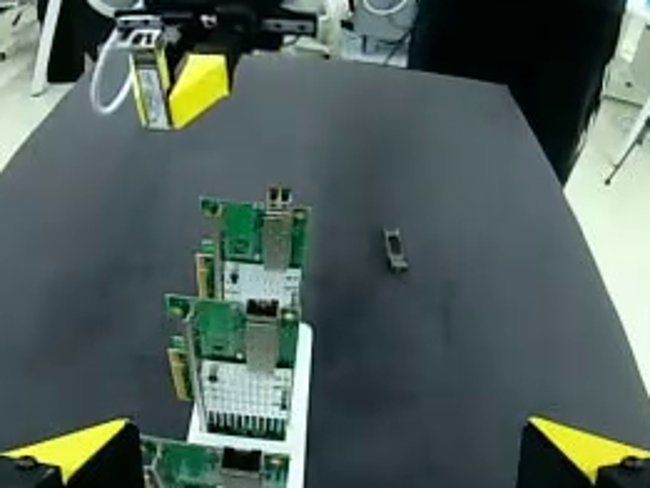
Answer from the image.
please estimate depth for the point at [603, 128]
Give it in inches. 100.8 inches from the camera.
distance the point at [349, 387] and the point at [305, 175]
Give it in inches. 10.5 inches
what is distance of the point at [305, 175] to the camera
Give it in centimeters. The depth is 57.3 centimeters.
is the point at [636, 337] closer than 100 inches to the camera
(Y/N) Y.
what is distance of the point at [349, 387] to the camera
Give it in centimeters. Depth: 37.9 centimeters.
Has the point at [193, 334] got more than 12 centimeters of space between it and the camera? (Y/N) Y.
